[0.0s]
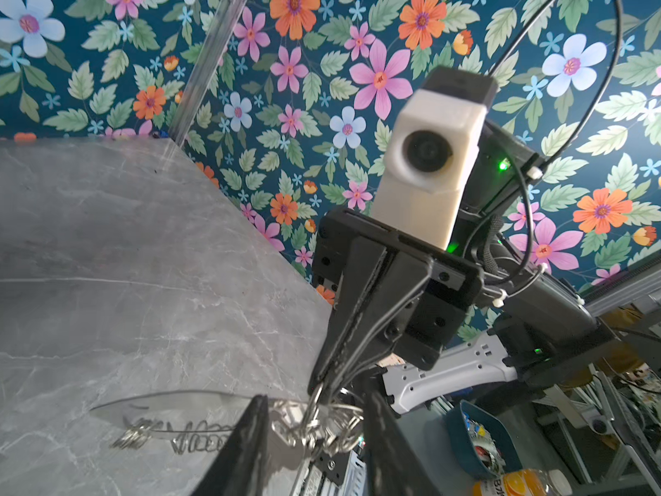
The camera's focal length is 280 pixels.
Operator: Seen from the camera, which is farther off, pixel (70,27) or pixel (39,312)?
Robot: Pixel (70,27).
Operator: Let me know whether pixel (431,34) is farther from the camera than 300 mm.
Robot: Yes.
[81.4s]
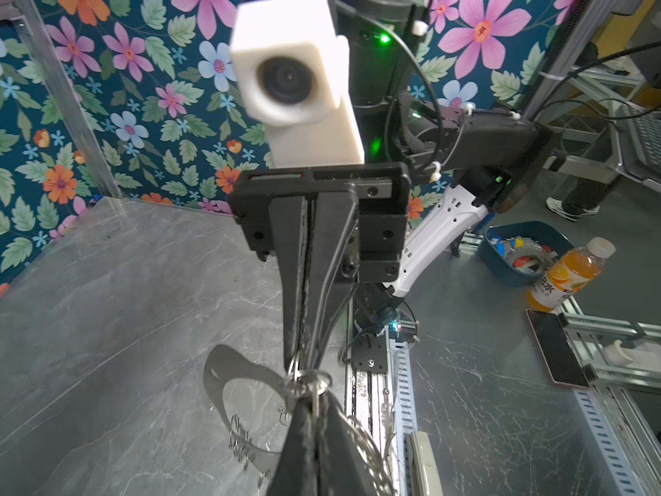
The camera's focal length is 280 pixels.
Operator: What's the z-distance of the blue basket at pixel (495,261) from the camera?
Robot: 733 mm.
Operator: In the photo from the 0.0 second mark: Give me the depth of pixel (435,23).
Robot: 554 mm.
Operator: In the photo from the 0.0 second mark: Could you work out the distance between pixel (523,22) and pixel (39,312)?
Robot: 880 mm.
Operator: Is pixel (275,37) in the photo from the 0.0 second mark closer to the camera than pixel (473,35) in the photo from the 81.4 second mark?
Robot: No.
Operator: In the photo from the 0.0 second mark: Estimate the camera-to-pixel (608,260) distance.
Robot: 607 mm.
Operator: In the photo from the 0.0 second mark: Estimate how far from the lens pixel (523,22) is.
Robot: 517 mm.
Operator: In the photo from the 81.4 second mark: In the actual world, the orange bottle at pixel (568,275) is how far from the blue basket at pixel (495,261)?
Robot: 148 mm.
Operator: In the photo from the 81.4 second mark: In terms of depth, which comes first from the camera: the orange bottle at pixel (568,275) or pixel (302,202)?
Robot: Pixel (302,202).
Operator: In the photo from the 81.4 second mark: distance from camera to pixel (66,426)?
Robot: 412 mm.
